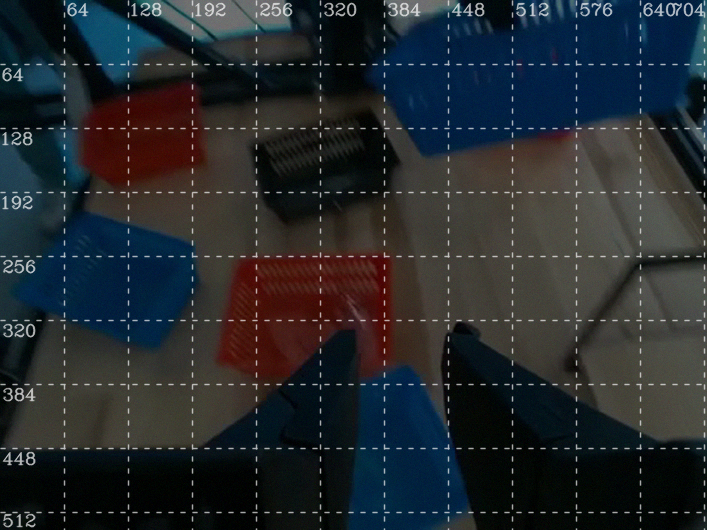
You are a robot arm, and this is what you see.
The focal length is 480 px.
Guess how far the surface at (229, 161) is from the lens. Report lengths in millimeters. 632 mm
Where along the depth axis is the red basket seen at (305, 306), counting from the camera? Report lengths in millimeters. 493 mm
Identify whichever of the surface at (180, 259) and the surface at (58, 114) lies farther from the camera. the surface at (58, 114)
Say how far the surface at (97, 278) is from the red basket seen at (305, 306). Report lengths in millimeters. 246 mm
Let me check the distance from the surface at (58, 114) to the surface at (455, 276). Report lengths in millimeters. 649 mm
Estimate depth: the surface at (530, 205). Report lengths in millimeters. 533 mm
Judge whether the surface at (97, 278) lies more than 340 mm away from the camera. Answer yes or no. yes
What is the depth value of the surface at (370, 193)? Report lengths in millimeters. 555 mm
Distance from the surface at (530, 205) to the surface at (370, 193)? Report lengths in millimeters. 181 mm
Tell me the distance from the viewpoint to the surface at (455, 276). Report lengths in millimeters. 496 mm
